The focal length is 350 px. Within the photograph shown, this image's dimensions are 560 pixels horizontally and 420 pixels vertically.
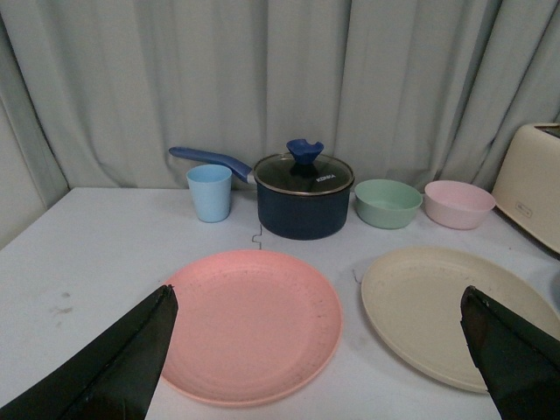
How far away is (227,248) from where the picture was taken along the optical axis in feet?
1.830

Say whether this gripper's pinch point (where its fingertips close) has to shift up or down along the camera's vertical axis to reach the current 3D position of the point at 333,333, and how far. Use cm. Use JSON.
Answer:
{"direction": "down", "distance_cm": 11.1}

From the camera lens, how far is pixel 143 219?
62.1 centimetres

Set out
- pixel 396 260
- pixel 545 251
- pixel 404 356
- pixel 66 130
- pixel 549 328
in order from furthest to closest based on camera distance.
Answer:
pixel 66 130 → pixel 545 251 → pixel 396 260 → pixel 549 328 → pixel 404 356

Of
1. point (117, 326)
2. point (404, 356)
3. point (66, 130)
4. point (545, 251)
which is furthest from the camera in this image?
point (66, 130)

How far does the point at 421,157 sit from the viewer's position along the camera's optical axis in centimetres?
67.5

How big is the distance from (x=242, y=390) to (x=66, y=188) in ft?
1.896

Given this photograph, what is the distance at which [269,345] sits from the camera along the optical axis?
0.393 m

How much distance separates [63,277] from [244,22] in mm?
462

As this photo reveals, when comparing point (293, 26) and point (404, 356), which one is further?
point (293, 26)

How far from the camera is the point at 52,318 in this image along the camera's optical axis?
0.427 metres

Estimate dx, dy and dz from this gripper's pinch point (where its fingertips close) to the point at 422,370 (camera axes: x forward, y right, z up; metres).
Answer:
(0.248, 0.135, -0.136)

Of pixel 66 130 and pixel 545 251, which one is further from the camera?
pixel 66 130

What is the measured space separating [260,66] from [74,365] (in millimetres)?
573

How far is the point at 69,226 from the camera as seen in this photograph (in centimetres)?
59.8

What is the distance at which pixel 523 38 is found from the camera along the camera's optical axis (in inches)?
21.12

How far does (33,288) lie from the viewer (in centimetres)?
47.1

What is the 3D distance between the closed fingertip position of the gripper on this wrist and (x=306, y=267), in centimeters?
38.1

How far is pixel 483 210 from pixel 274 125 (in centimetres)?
38.6

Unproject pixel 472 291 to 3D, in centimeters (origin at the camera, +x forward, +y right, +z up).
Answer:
(9.6, 5.3, -2.1)

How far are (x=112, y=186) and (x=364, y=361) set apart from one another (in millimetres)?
591

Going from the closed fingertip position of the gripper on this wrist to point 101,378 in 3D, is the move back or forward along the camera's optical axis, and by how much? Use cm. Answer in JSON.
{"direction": "back", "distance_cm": 3.6}

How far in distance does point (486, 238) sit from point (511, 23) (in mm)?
338

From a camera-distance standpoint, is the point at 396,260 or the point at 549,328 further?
the point at 396,260

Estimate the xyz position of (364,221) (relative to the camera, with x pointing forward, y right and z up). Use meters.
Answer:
(0.627, 0.152, -0.012)

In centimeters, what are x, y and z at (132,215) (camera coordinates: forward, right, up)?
(63.1, -26.7, -0.1)

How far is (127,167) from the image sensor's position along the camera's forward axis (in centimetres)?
68.1
